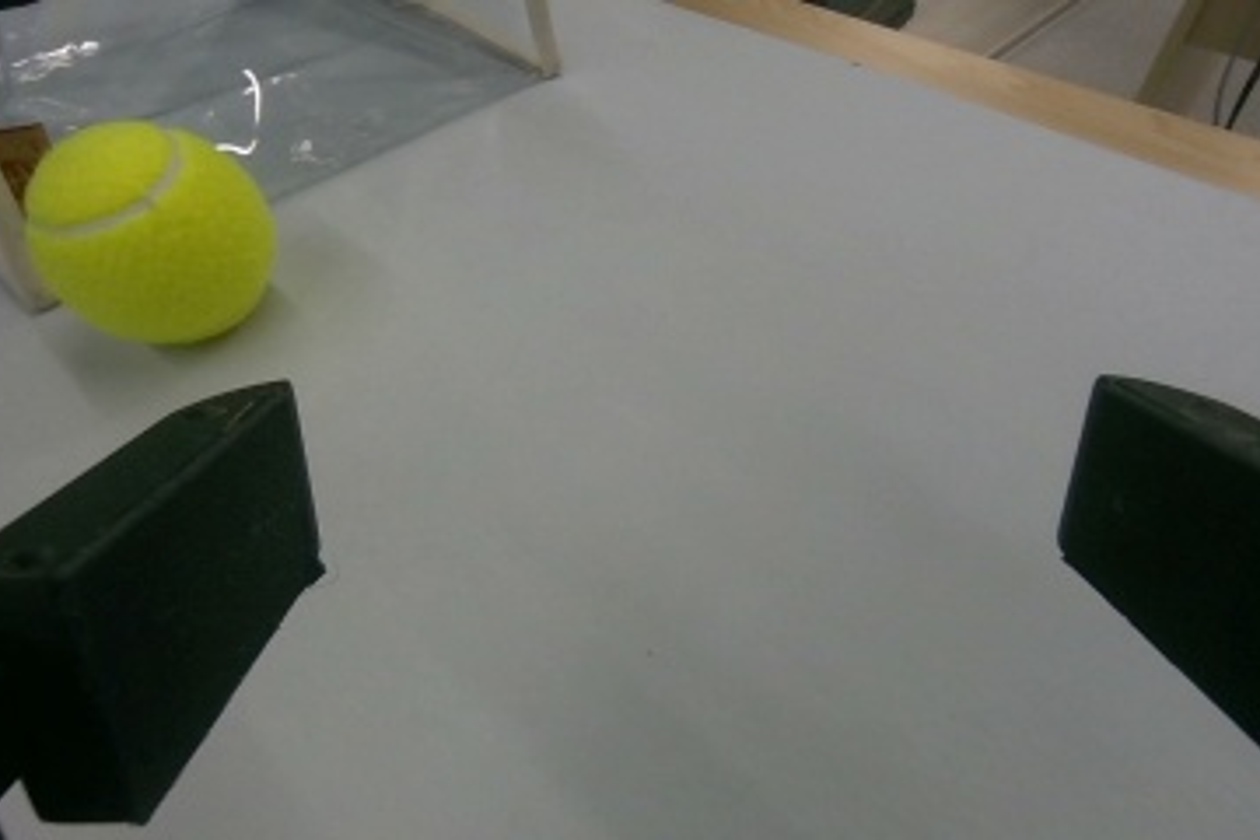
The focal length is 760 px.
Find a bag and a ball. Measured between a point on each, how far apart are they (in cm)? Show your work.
Bag: at (243, 68), depth ≈ 39.0 cm
Ball: at (152, 225), depth ≈ 21.2 cm
Gap in the image plane ≈ 14.3 cm
Depth gap = 39.0 − 21.2 = 17.8 cm
Straight-line distance = √(gap in the image plane² + depth gap²) = √(14.3² + 17.8²) = 22.8 cm
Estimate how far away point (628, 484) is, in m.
0.217
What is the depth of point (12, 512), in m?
0.211
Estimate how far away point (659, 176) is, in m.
0.322
